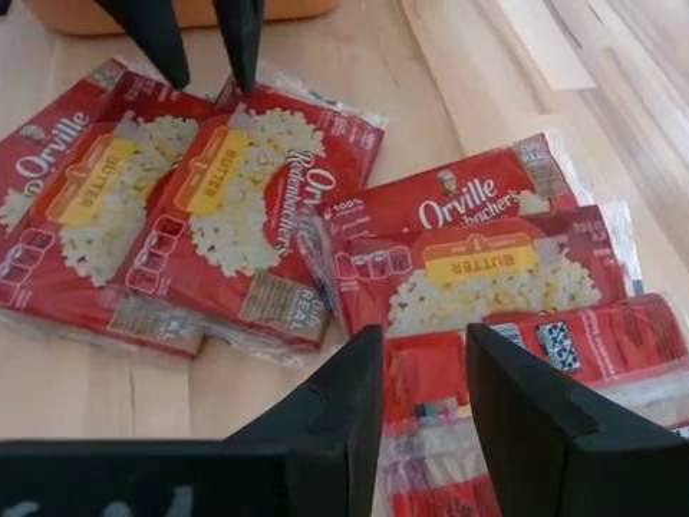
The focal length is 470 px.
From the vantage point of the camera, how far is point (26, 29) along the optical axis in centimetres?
37.2

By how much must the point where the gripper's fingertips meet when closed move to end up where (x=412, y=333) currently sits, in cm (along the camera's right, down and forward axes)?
(1.2, 1.7, 11.2)

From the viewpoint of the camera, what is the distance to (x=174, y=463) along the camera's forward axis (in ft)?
0.115

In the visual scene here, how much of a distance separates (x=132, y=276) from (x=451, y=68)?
278 mm

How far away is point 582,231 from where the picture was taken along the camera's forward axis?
24.9 centimetres

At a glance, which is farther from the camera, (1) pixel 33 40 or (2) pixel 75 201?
(1) pixel 33 40

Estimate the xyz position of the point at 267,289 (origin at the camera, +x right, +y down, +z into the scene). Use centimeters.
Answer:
(-3.9, 1.6, 24.2)

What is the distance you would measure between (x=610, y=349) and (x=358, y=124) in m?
0.202

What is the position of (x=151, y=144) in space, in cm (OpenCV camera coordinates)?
(-11.6, -6.9, 29.2)

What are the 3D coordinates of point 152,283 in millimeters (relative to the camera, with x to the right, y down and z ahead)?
(-94, 12, 239)

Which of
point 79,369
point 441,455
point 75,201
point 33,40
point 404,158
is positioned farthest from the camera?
point 33,40

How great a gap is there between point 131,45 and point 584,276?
36.0cm

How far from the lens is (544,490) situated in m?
0.064

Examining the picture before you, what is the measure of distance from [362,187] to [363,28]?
0.182m

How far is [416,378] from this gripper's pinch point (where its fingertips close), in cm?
10.3

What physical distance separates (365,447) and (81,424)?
7.72 inches

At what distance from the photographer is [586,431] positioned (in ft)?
0.187

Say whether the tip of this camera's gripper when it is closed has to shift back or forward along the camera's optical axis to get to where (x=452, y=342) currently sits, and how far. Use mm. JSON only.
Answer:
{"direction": "forward", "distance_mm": 108}

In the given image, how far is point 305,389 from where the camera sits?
7.2 cm

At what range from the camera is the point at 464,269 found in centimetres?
23.6

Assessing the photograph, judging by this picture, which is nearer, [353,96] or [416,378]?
[416,378]

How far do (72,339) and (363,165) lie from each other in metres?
0.183

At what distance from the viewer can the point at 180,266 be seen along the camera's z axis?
24.2cm

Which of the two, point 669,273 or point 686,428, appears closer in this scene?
point 686,428

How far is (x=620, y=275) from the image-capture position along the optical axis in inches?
9.53

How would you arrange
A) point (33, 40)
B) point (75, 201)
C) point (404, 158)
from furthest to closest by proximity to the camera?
point (33, 40) → point (404, 158) → point (75, 201)

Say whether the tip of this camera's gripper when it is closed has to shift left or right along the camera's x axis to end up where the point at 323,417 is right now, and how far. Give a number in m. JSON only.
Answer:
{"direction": "left", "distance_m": 0.023}
